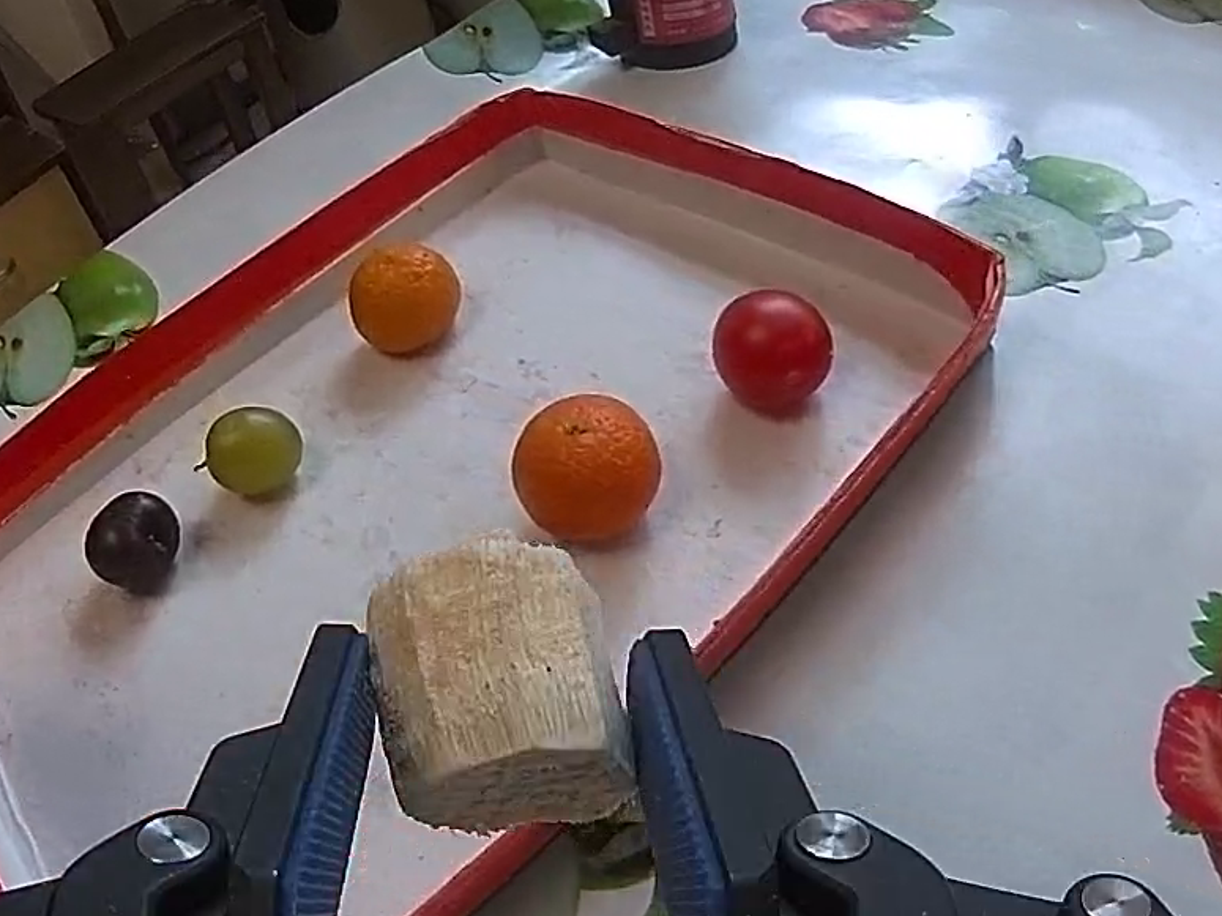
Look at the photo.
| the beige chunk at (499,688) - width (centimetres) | 2.7 |
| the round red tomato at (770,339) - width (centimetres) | 3.2 |
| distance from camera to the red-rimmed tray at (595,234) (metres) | 0.333 |
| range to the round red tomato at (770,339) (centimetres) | 24.4 |
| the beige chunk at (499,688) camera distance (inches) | 4.1 |
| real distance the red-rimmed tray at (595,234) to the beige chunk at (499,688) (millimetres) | 248 |
